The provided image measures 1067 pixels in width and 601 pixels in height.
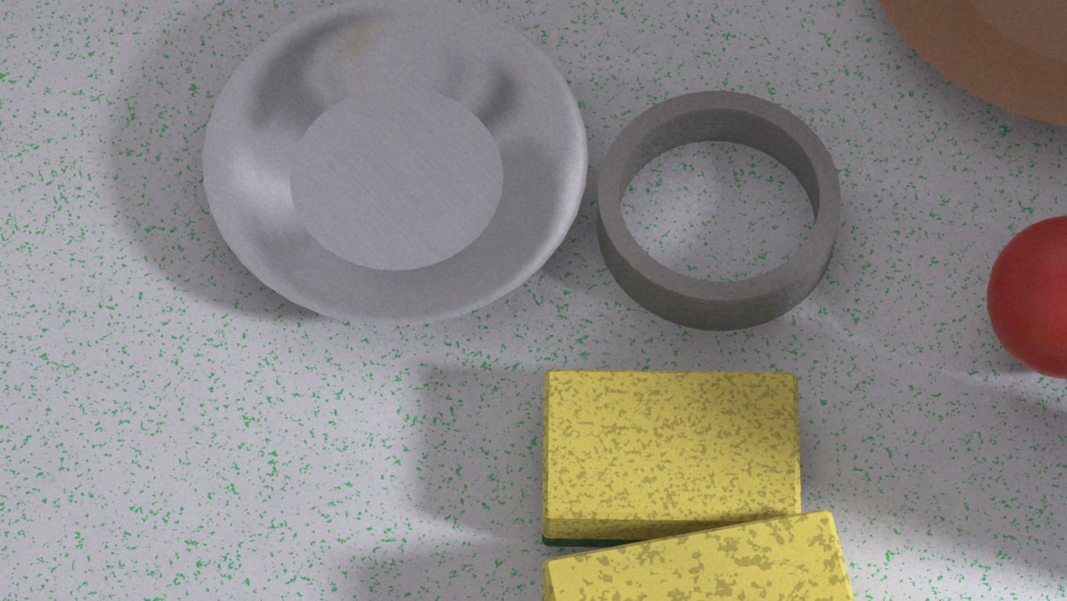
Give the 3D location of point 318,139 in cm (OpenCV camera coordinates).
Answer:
(-8.3, -6.2, 141.0)

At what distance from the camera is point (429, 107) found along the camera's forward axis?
1417 millimetres

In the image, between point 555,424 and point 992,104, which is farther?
point 992,104

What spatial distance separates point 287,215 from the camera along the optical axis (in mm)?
1390

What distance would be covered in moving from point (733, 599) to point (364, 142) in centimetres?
25.1

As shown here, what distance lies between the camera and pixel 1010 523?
133.6 centimetres

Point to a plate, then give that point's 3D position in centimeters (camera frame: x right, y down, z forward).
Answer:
(395, 161), at (-5.3, -5.4, 140.5)

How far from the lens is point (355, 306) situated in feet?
4.459

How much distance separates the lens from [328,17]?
141.9cm

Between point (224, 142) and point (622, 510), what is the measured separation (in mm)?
219

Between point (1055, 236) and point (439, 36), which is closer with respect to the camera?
point (1055, 236)

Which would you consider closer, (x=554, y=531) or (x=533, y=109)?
(x=554, y=531)

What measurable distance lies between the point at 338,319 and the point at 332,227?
0.038m

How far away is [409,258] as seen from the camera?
54.49 inches

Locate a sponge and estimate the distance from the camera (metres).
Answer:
[665, 453], 1.319 metres

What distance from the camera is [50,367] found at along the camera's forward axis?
1366 millimetres

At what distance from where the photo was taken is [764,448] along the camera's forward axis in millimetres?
1320

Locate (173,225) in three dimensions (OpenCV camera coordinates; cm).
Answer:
(-13.8, -2.9, 139.5)

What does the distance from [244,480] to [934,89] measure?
0.314 m
